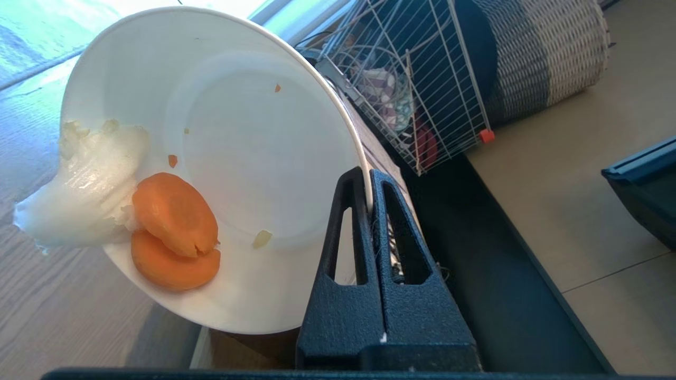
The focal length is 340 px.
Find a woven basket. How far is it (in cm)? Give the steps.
Pixel: (550, 32)
Opposite edges: (497, 61), (608, 48)
Apparent size = √((608 − 497)² + (61 − 48)²) = 112 px
True size ≈ 27.3 cm
Distance = focal length × true size / apparent size = 340 × 27.3 / 112 = 82.9 cm
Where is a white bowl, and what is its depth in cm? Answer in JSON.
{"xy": [179, 73], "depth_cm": 14.6}
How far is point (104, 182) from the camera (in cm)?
14.0
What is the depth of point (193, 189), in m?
0.180
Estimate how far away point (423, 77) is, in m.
0.867
